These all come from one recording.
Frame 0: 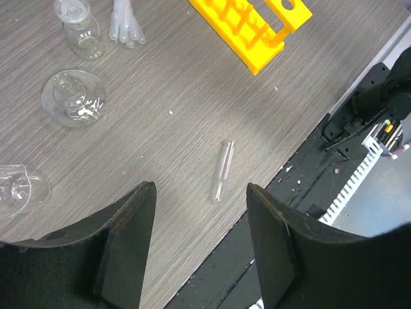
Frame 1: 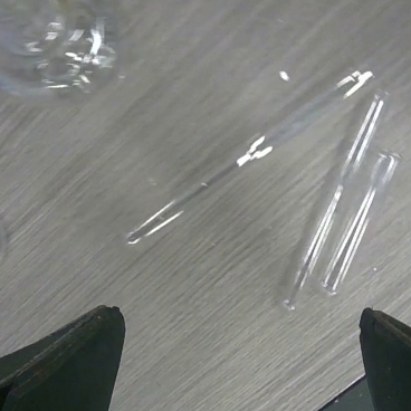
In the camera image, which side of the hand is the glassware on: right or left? Left
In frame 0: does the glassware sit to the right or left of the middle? Left
